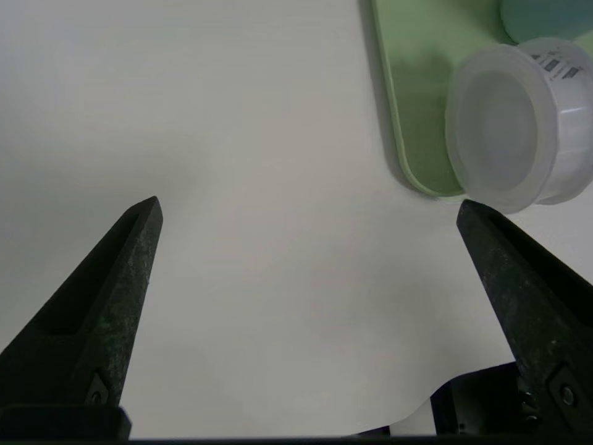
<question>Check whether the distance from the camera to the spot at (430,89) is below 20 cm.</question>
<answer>no</answer>
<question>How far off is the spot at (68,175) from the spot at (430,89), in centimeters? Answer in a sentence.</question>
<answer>The vector from the spot at (430,89) to the spot at (68,175) has a length of 27.2 cm.</answer>
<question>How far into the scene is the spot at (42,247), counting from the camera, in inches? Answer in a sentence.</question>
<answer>The spot at (42,247) has a depth from the camera of 10.5 in.</answer>
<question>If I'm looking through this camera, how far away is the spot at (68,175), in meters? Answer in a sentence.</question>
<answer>Measured from the camera, the spot at (68,175) is 0.269 m away.</answer>
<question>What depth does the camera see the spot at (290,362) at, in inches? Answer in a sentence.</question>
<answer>The distance from the camera to the spot at (290,362) is 11.6 in.</answer>
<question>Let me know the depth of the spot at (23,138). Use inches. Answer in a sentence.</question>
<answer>Relative to the camera, the spot at (23,138) sits at a depth of 10.4 in.</answer>
